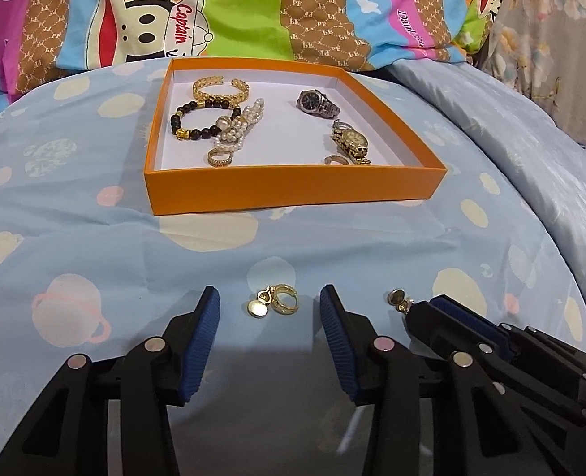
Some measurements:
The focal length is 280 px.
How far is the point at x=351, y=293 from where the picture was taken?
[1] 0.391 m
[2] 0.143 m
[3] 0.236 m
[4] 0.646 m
[2] 0.143 m
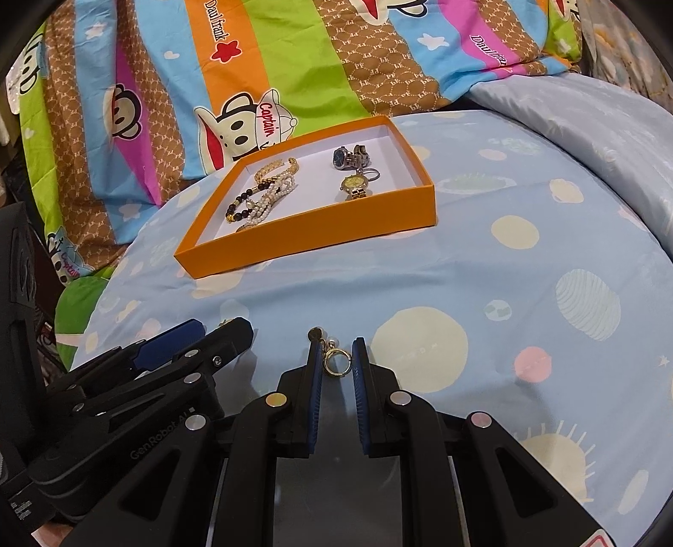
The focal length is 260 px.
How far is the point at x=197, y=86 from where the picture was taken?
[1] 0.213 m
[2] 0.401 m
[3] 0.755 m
[2] 0.401 m
